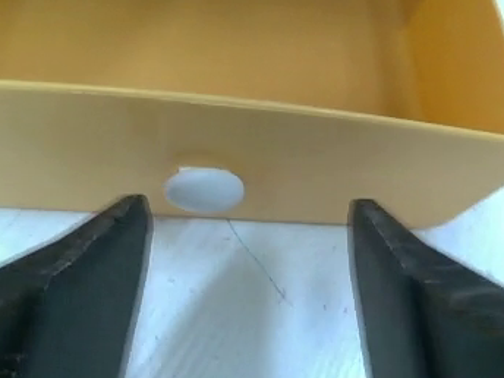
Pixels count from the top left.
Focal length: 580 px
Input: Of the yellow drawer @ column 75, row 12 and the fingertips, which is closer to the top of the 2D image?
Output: the yellow drawer @ column 75, row 12
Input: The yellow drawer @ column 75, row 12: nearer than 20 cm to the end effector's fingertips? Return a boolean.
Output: true
